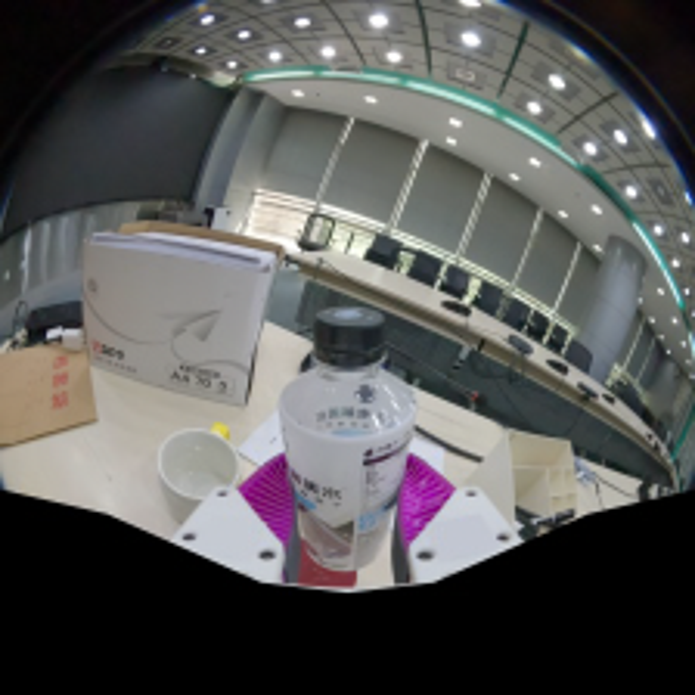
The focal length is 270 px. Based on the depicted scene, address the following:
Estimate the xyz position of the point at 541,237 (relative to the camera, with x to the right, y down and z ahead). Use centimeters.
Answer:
(401.1, -226.9, 422.1)

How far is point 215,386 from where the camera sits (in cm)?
36.2

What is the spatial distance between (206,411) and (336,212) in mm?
4960

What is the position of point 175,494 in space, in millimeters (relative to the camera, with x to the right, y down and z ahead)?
(-147, 126, 165)

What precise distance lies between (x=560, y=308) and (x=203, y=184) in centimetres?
759.2

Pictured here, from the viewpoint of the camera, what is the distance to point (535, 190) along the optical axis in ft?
10.99

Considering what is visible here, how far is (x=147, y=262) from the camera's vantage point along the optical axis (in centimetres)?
25.1

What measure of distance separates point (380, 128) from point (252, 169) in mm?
2476

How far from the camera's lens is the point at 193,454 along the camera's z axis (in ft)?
0.76

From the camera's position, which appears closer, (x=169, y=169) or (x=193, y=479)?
(x=193, y=479)

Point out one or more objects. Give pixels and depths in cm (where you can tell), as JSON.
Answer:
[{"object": "table", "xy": [94, 466]}, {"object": "brown carton", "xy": [44, 386]}, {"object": "white cup", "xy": [200, 466], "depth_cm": 24.0}, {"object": "clear plastic water bottle", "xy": [345, 445]}, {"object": "large white cardboard box", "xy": [172, 318], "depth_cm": 29.4}]

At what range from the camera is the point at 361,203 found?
4483 mm

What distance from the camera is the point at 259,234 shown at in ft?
16.06

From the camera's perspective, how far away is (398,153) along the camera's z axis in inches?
157.03

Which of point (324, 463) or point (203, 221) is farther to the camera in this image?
point (203, 221)

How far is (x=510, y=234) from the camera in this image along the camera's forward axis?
4.33 meters

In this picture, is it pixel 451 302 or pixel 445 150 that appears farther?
pixel 445 150

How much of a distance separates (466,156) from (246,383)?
5.30 metres
